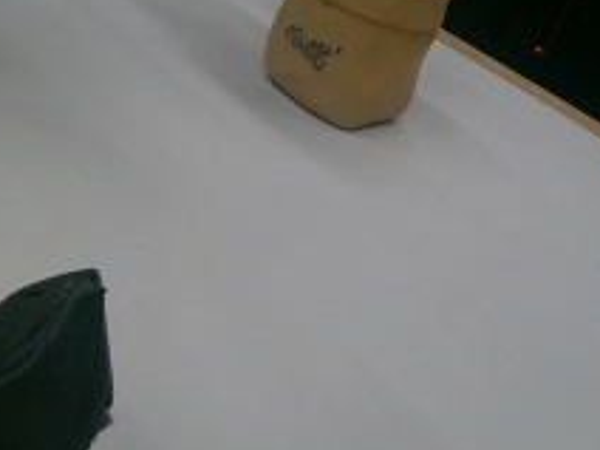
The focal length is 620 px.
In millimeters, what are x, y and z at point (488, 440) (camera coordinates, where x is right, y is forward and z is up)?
(58, 183, -66)

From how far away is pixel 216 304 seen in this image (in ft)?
0.659

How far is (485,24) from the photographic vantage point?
1738 mm

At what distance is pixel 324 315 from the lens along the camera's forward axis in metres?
0.210

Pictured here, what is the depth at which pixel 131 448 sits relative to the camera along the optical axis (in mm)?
153

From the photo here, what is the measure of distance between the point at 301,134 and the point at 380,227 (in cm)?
7.5

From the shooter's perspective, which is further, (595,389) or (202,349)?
(595,389)

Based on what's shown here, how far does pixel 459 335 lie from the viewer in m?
0.219

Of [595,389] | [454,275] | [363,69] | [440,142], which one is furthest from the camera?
[440,142]

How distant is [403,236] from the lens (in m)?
0.262

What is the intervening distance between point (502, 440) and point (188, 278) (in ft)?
0.371

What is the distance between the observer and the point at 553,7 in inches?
72.38

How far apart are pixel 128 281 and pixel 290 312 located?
0.053 m

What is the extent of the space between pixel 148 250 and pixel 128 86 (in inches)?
4.78

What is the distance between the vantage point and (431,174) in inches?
12.42

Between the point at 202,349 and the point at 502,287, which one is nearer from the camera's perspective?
the point at 202,349

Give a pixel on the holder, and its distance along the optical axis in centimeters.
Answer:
(352, 35), 30.0 centimeters

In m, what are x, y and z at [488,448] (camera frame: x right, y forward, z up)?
(0.057, 0.180, -0.068)
